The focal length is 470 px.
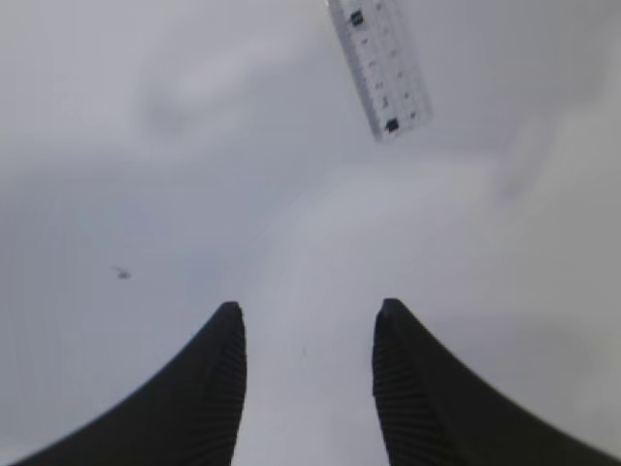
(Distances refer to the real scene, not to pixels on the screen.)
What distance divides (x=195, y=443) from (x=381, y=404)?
0.175 feet

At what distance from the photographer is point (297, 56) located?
21.7 cm

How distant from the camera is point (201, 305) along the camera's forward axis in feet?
0.808

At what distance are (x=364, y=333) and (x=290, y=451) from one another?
3.29 inches

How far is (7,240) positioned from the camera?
229 millimetres

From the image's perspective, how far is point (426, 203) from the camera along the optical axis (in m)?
0.243

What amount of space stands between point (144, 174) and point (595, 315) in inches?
9.99

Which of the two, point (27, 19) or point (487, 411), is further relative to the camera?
point (27, 19)

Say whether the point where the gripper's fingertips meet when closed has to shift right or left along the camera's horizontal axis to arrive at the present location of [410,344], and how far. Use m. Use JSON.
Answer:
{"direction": "right", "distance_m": 0.020}

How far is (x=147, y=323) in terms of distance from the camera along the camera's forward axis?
24.6 cm

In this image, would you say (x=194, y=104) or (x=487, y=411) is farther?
(x=194, y=104)

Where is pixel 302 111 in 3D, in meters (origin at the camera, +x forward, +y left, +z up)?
(0.224, 0.005, 0.049)

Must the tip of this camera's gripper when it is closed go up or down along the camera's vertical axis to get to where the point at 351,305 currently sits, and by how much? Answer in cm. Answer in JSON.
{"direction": "down", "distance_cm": 2.3}

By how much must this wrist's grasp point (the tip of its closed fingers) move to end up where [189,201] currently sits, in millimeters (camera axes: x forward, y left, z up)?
(110, 58, 32)

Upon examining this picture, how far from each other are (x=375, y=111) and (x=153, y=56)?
0.340 ft

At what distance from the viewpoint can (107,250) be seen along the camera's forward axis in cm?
23.4

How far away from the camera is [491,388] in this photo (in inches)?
3.13

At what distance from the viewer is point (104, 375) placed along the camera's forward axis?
0.827ft

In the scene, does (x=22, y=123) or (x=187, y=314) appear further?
(x=187, y=314)

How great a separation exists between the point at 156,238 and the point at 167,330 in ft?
0.165

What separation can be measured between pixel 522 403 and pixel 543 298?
67 millimetres

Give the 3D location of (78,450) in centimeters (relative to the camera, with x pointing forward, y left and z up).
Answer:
(6.3, 3.1, -3.1)

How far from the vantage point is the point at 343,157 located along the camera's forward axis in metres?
0.232

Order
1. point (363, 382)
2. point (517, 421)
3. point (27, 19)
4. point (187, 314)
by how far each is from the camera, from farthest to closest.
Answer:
point (363, 382)
point (187, 314)
point (27, 19)
point (517, 421)

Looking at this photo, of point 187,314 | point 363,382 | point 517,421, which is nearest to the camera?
point 517,421

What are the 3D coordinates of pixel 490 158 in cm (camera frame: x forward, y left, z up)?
(23.9, -8.9, 2.8)

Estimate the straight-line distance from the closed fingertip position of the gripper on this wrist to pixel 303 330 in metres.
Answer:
0.140
